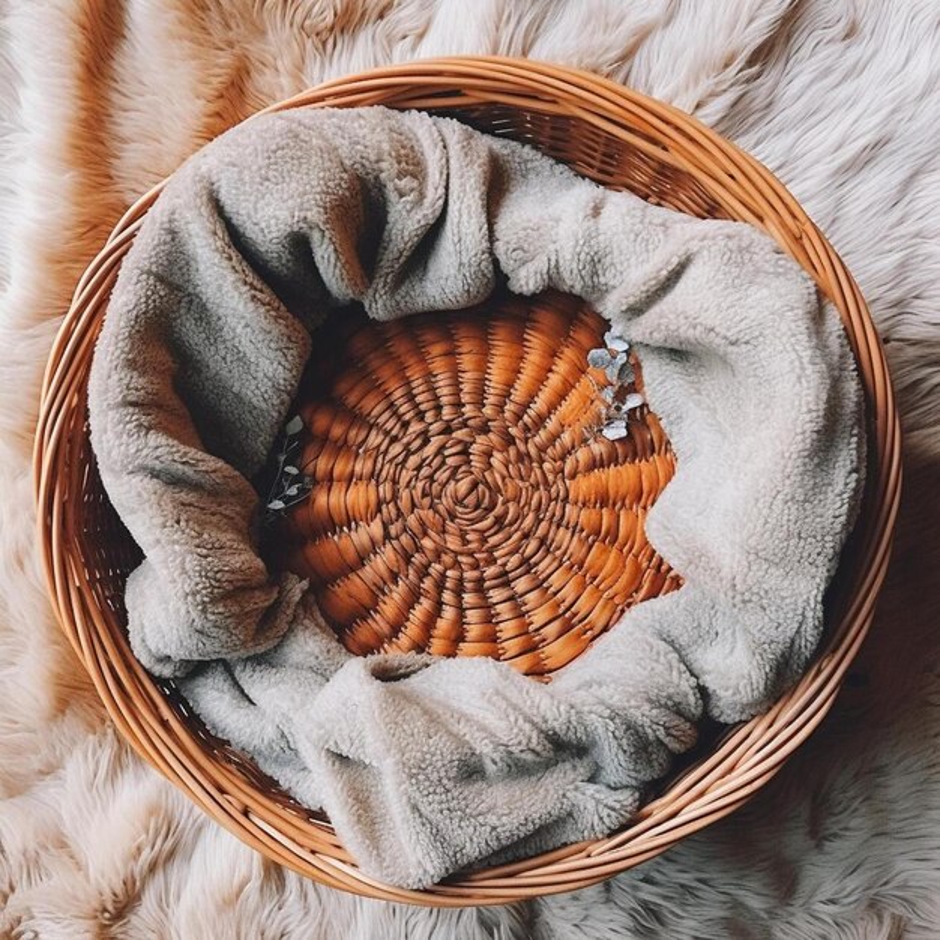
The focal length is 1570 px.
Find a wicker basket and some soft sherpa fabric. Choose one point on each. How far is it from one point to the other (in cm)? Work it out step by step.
Wicker basket: pixel (611, 161), depth ≈ 98.9 cm
Soft sherpa fabric: pixel (451, 254), depth ≈ 97.6 cm
Offset in the image plane ≈ 11.7 cm
Depth offset = 98.9 - 97.6 = 1.3 cm
Distance = sqrt(offset in the image plane^2 + depth offset^2) = sqrt(11.7^2 + 1.3^2) = 11.8 cm
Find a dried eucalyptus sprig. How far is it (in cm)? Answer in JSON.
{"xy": [616, 385], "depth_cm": 100.9}
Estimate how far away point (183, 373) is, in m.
1.001
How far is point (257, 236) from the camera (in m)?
0.957
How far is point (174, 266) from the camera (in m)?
0.964
